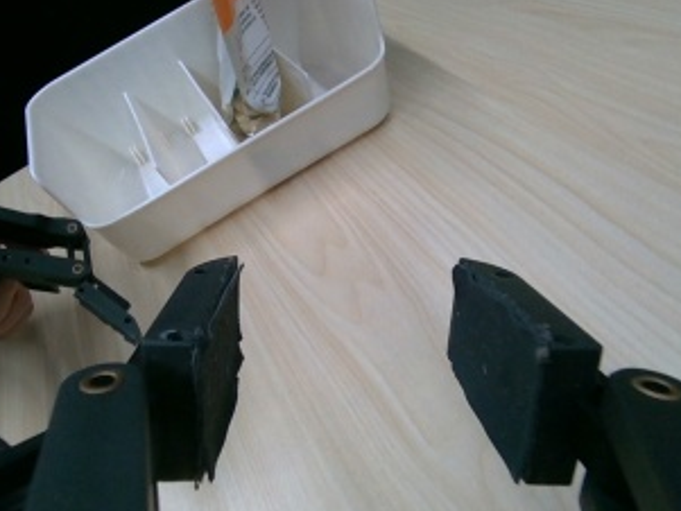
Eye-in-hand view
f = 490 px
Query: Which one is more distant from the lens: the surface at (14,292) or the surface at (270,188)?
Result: I'd go with the surface at (270,188).
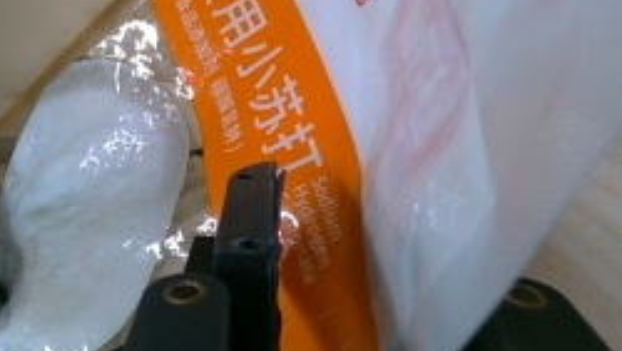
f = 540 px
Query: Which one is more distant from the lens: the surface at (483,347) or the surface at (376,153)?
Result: I'd go with the surface at (376,153).
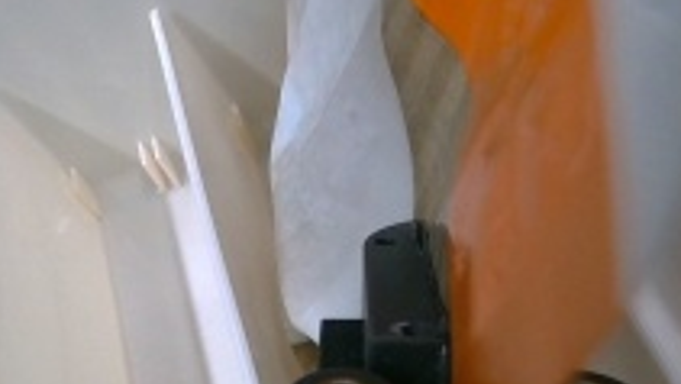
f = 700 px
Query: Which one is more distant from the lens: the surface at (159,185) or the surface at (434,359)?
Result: I'd go with the surface at (159,185).
